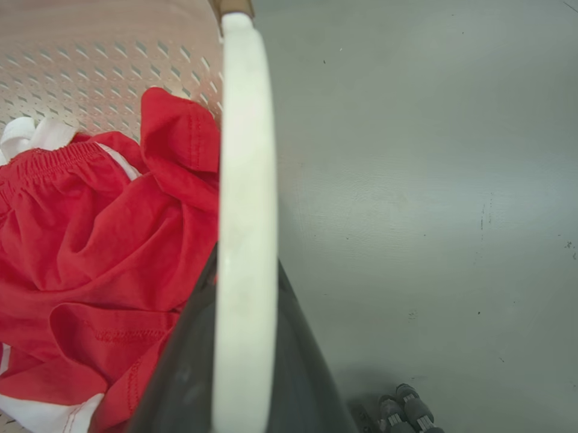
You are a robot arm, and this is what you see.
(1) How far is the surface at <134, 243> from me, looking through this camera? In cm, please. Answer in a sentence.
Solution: The surface at <134, 243> sits 14.5 cm from the camera.
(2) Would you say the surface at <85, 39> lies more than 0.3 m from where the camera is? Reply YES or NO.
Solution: NO.
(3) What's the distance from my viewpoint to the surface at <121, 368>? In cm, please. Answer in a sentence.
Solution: The surface at <121, 368> sits 13.5 cm from the camera.
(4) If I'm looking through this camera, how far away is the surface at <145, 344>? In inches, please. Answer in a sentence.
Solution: From the viewpoint of this photo, the surface at <145, 344> is 5.5 in away.
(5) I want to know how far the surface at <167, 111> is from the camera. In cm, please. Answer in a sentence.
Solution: The estimated depth of the surface at <167, 111> from the camera is 14.0 cm.
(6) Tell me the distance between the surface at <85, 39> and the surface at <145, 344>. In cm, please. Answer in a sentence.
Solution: Going straight from the surface at <85, 39> to the surface at <145, 344> covers 15.7 cm.
